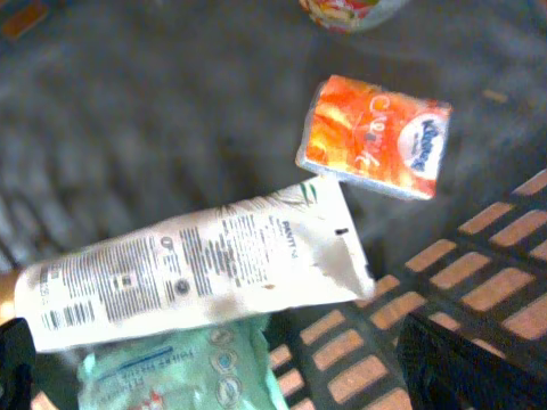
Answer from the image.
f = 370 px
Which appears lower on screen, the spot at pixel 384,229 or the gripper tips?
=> In the picture, the gripper tips appear lower than the spot at pixel 384,229.
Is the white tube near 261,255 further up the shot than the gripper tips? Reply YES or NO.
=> YES.
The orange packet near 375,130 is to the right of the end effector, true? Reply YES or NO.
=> YES
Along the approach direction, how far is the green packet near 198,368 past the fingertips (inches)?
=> About 2.3in along the axis.
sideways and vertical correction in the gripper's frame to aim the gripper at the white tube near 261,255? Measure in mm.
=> Move 23mm right and 38mm down.
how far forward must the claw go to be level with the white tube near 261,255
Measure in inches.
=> About 3.7in.
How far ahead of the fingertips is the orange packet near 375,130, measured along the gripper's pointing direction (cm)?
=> Approx. 12.4cm.
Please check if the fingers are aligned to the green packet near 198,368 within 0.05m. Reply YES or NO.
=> NO
